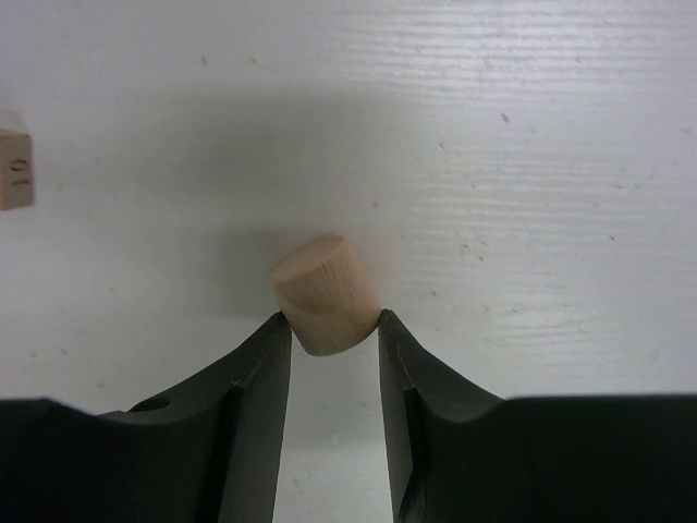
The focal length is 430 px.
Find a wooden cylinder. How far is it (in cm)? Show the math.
Location: (325, 295)
Endpoints: (299, 249), (353, 346)
Apparent size = √((353 − 299)² + (346 − 249)²) = 111 px
Real size ≈ 3.8 cm
Distance from the camera = focal length × real size / apparent size = 430 × 3.8 / 111 = 14.7 cm
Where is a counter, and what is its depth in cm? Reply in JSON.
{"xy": [523, 163], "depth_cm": 13.9}
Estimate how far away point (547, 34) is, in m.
0.126
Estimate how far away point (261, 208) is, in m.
0.148
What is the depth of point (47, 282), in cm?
16.1
